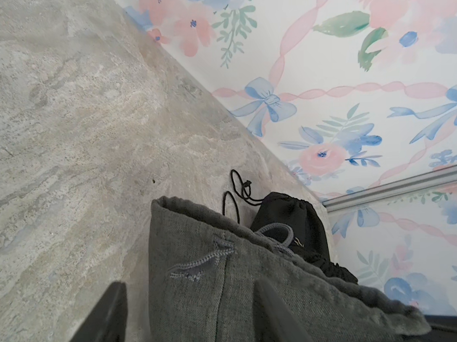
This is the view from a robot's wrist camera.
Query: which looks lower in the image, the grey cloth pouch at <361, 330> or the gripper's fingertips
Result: The grey cloth pouch at <361, 330>
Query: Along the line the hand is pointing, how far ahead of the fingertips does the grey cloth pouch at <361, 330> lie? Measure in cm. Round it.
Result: Roughly 3 centimetres
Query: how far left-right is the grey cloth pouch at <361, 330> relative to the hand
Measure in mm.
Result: 96 millimetres to the right
